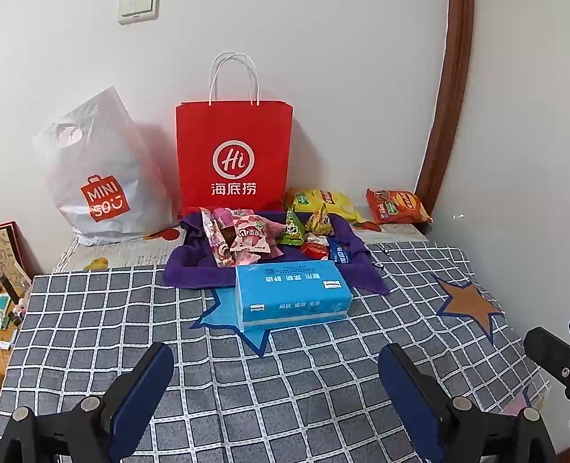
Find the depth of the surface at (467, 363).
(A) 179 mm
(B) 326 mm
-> (B) 326 mm
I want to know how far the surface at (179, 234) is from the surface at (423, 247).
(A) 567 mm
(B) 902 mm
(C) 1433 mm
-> (A) 567 mm
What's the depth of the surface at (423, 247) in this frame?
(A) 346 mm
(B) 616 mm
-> (B) 616 mm
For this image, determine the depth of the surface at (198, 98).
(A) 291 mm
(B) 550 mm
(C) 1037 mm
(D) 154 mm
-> (B) 550 mm
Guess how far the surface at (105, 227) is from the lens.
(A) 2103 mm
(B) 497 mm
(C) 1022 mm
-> (B) 497 mm
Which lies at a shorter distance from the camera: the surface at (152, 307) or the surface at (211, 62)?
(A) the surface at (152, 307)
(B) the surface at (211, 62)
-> (A) the surface at (152, 307)
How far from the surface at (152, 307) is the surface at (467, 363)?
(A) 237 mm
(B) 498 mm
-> (B) 498 mm
